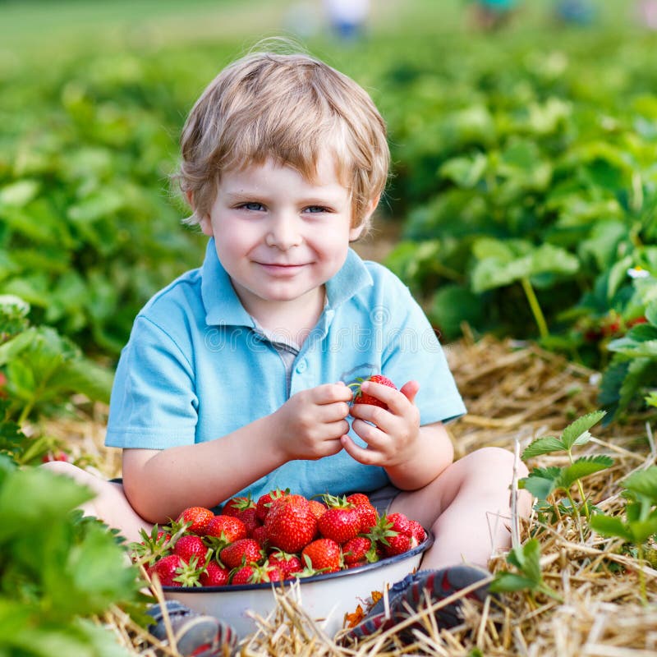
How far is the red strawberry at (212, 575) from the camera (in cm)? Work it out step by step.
Edges: (200, 575), (228, 575)
Actual size: about 2.1 cm
Size in pixels = 228 - 200 = 28 px
Focal length: about 1870 px
Depth = focal length * actual size / size in pixels = 1870 * 2.1 / 28 = 140.2 cm
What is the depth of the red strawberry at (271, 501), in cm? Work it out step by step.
Edges: (286, 489), (258, 520)
Actual size: about 3.2 cm
Size in pixels = sqrt((286 - 258)^2 + (520 - 489)^2) = 42 px
Depth = focal length * actual size / size in pixels = 1870 * 3.2 / 42 = 142.5 cm
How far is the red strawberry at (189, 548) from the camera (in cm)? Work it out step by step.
Edges: (174, 544), (206, 553)
Actual size: about 2.5 cm
Size in pixels = sqrt((206 - 174)^2 + (553 - 544)^2) = 33 px
Depth = focal length * actual size / size in pixels = 1870 * 2.5 / 33 = 141.7 cm
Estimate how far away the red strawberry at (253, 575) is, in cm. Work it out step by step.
Edges: (231, 579), (282, 576)
Actual size: about 3.8 cm
Size in pixels = sqrt((282 - 231)^2 + (579 - 576)^2) = 51 px
Depth = focal length * actual size / size in pixels = 1870 * 3.8 / 51 = 139.3 cm
